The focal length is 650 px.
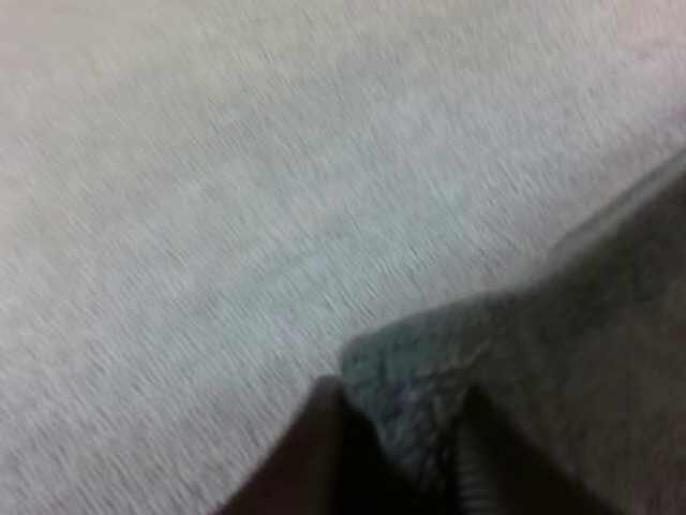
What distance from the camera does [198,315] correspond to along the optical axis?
0.227 m

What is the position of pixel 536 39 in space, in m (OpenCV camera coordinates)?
(0.086, -0.109, 0.313)

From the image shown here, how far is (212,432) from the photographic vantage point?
0.677 ft

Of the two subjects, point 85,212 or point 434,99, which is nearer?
point 85,212

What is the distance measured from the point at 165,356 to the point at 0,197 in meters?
0.092

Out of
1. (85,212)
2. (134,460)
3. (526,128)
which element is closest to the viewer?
(134,460)

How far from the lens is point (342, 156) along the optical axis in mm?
268

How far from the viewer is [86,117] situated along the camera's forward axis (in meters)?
0.267

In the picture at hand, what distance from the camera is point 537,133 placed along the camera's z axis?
0.282 metres

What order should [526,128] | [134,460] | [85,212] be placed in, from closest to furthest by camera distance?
[134,460] < [85,212] < [526,128]

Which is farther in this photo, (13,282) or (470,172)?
(470,172)

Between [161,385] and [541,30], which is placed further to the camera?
[541,30]

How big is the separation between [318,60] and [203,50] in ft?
0.168

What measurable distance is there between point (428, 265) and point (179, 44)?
0.152 metres

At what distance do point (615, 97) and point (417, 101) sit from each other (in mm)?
91

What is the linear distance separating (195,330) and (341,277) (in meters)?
0.055

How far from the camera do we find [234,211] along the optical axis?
25.0cm

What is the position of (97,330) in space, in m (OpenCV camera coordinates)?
(-0.087, 0.021, 0.221)

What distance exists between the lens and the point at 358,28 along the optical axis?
30.7 centimetres

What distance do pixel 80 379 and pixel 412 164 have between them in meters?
0.147

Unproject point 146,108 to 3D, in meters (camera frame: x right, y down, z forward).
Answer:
(-0.087, -0.066, 0.272)

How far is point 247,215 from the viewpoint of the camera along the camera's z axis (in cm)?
24.9

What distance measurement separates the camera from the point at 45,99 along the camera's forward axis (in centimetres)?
27.0
